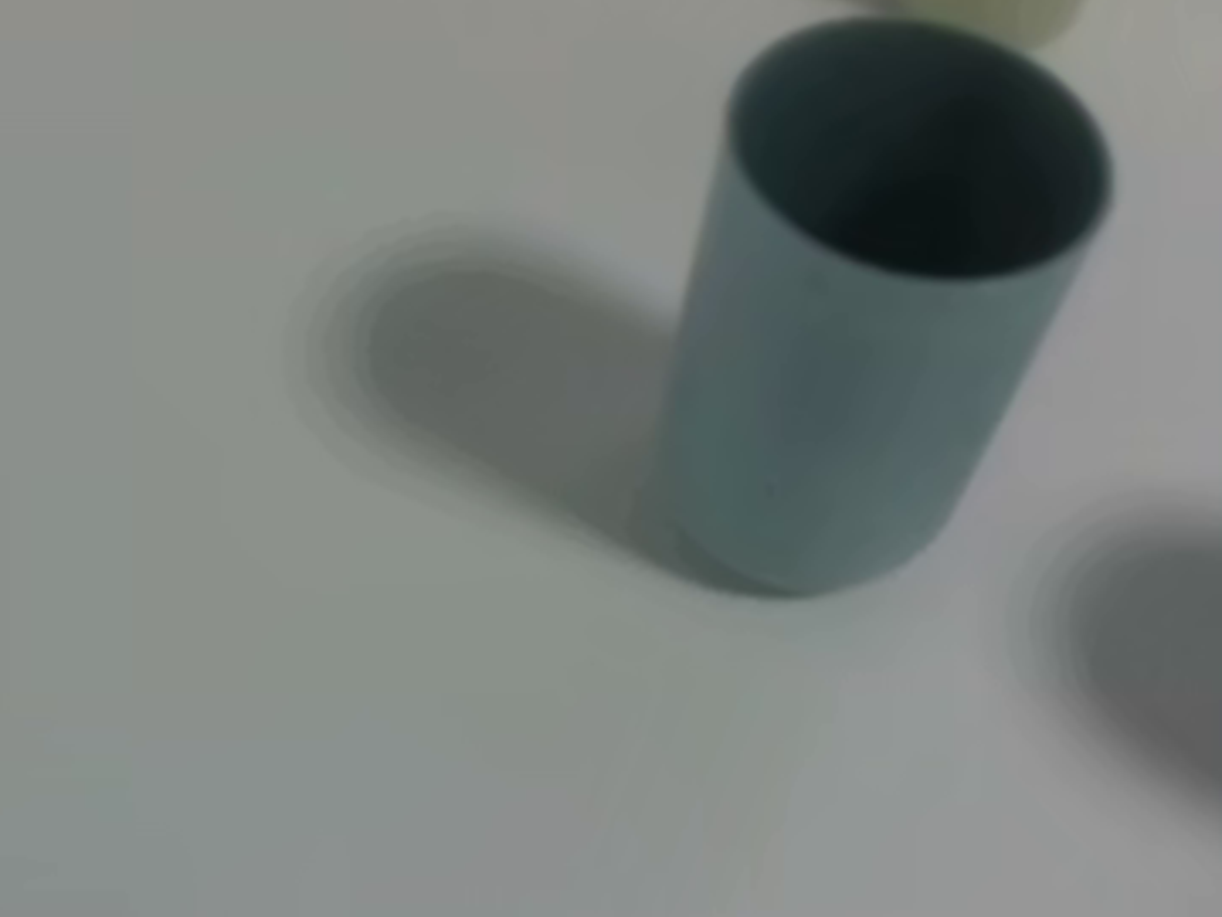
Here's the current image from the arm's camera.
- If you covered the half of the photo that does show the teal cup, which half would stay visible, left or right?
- Left
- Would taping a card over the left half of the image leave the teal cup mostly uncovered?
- Yes
